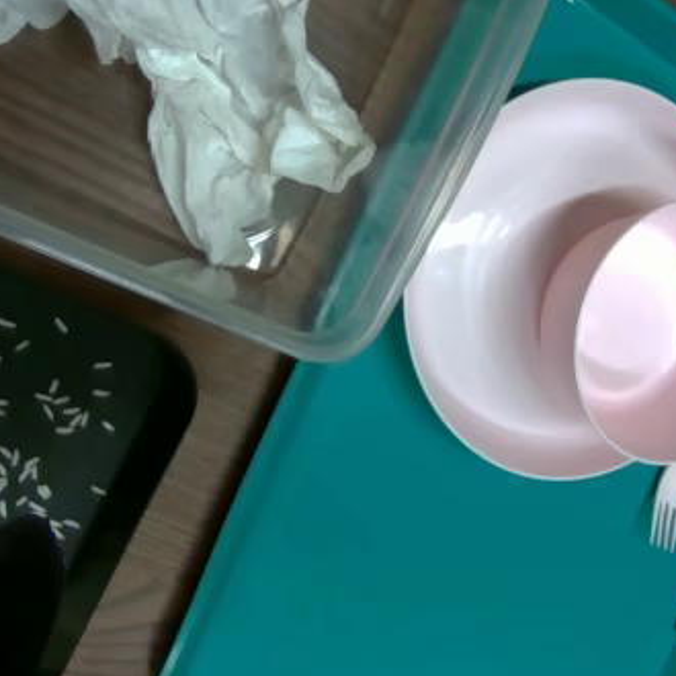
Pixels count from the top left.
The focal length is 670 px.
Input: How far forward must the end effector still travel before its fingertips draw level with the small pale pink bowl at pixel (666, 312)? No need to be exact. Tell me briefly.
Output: 0.24 metres ahead.
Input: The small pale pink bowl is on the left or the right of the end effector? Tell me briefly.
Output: From what I can see, right.
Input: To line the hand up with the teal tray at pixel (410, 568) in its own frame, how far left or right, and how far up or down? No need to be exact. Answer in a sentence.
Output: Move the gripper 0.02 metres right and 0.18 metres down.
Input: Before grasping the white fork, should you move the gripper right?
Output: Yes
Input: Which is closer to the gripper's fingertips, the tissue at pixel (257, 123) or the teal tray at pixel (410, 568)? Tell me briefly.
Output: Nearer: the tissue
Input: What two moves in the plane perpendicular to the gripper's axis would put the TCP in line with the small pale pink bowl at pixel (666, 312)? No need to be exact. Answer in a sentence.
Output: Move 0.15 metres right and 0.08 metres down.
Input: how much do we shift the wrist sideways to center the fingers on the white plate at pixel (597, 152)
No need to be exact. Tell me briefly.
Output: Best guess: 0.10 metres right.
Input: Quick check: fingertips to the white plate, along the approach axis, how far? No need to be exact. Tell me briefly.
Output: Something like 0.25 metres.
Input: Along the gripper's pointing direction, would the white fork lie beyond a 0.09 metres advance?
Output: Yes
